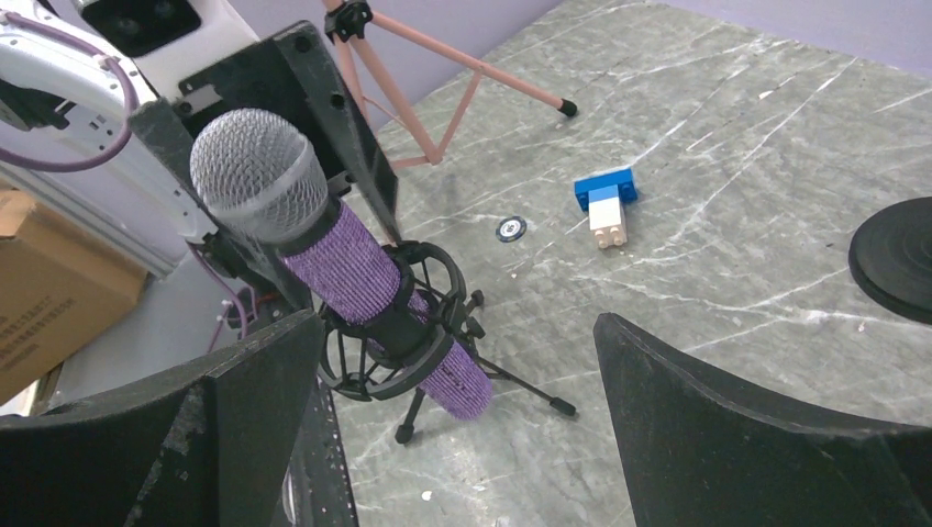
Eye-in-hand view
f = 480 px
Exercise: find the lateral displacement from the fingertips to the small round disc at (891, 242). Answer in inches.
Best guess: 13.3 inches right.
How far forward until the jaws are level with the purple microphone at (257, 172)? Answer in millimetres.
67 millimetres in the pointing direction.
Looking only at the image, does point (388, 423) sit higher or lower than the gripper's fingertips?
Point (388, 423) is lower in the image.
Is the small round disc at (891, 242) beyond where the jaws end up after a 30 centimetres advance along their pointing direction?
no
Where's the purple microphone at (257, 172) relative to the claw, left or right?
Left.
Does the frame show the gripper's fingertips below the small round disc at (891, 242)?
Yes.
